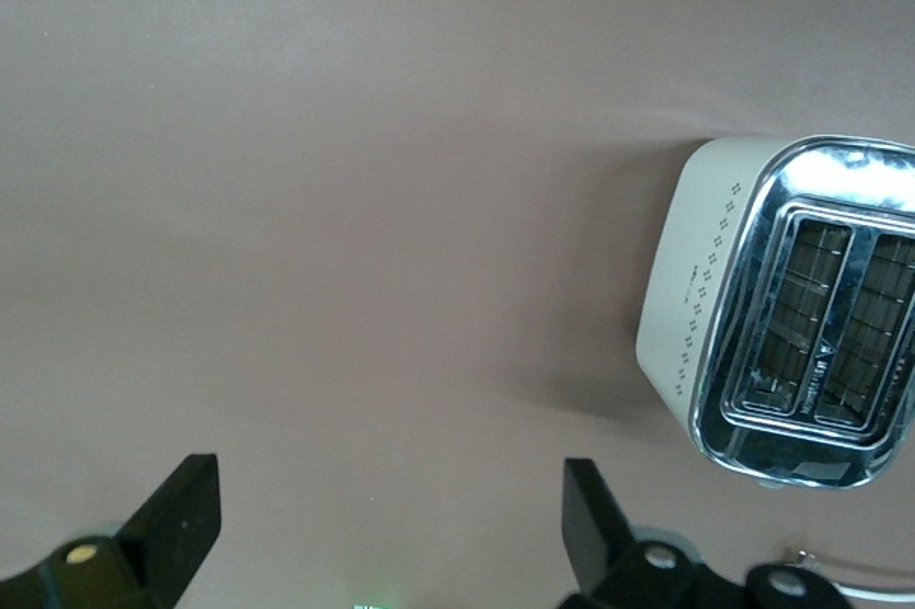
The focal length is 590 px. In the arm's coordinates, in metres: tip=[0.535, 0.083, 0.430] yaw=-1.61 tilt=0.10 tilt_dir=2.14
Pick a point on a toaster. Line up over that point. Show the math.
Toaster: pixel (775, 346)
Spot straight below the gripper: (456, 243)
Error right in the picture ≈ 0.242 m
Error up in the picture ≈ -0.054 m
Picture right, in the arm's axes = (cos(yaw), sin(yaw)) = (cos(-1.61), sin(-1.61)) = (-0.039, -0.999)
Picture up, in the arm's axes = (-sin(yaw), cos(yaw)) = (0.999, -0.039)
Move = error right × picture right + error up × picture up = 0.242 × (-0.039, -0.999) + (-0.054) × (0.999, -0.039) = (-0.063, -0.240) m
New position = tip + move = (0.535, 0.083) + (-0.063, -0.240) = (0.472, -0.157) m
Length of the move = √((-0.063)² + (-0.240)²) = 0.248 m
Lined up already (within 0.02 m)? 0.248 ≥ 0.02, so no
